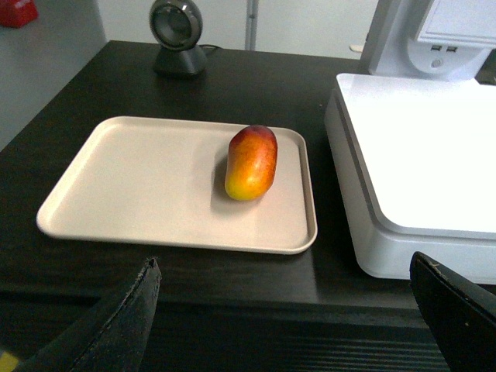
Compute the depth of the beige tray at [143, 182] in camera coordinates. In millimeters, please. 387 millimeters
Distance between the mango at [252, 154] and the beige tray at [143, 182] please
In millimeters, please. 142 millimeters
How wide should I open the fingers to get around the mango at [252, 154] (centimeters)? 5.8 centimeters
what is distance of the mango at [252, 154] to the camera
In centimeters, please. 35.6 centimeters
